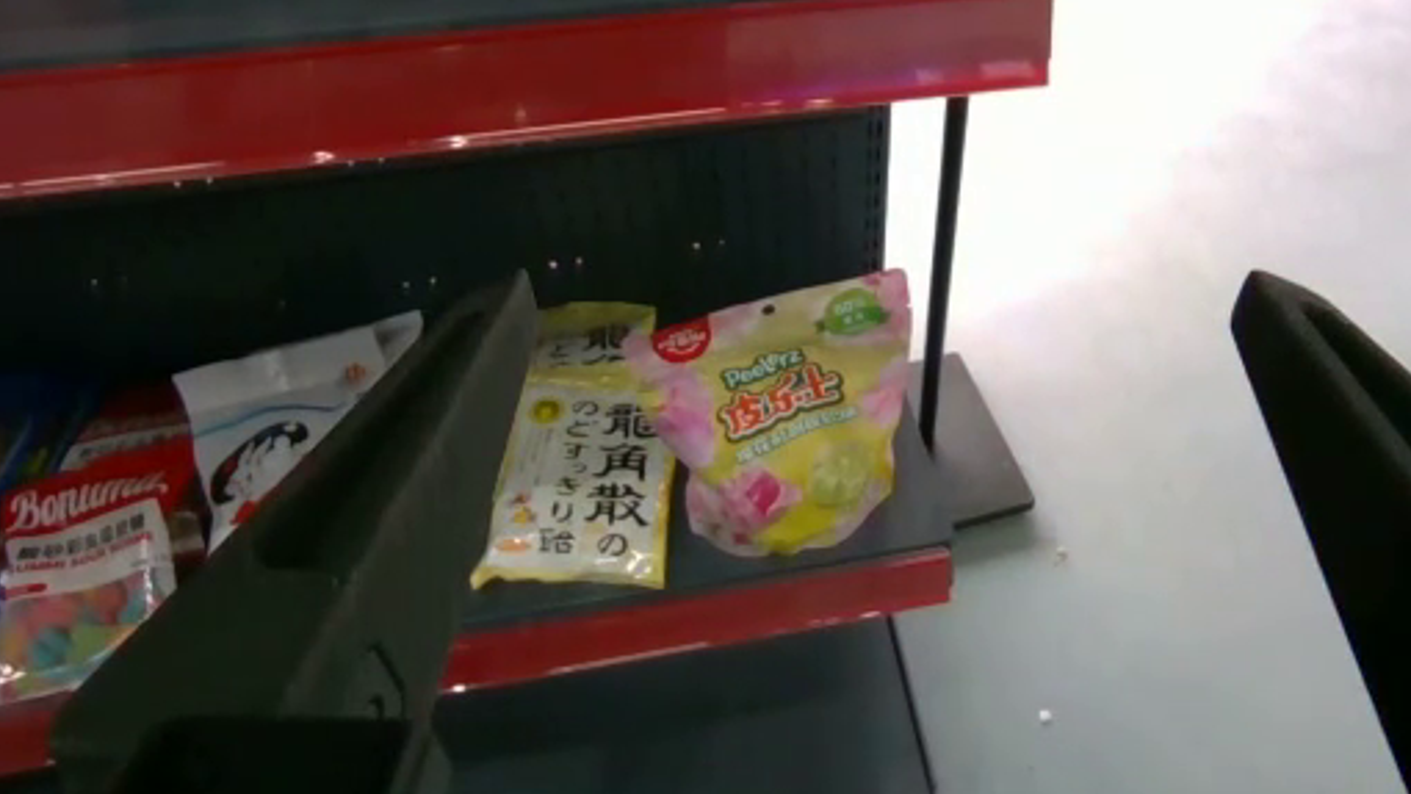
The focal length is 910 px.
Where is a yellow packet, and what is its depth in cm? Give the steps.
Position in the image: (773, 377)
Edges: (677, 452), (902, 396)
Size in the image = sqrt((902 - 677)^2 + (452 - 396)^2) = 232 px
True size ≈ 15.0 cm
Depth = focal length * true size / size in the image = 910 * 15.0 / 232 = 58.8 cm
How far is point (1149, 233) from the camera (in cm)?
173.7
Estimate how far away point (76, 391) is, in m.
0.740
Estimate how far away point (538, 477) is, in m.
0.664
